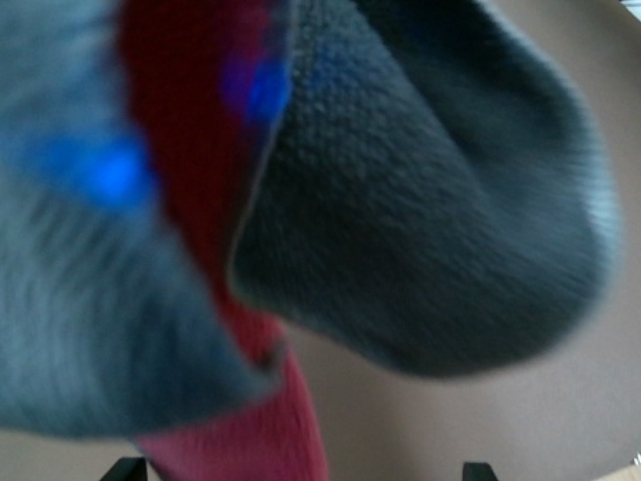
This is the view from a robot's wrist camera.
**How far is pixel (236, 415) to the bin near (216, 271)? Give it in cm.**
I can't find the bin in this picture.

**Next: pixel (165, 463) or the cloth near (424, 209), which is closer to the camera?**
the cloth near (424, 209)

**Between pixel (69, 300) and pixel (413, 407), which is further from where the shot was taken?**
pixel (413, 407)

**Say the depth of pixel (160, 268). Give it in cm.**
11.3 cm

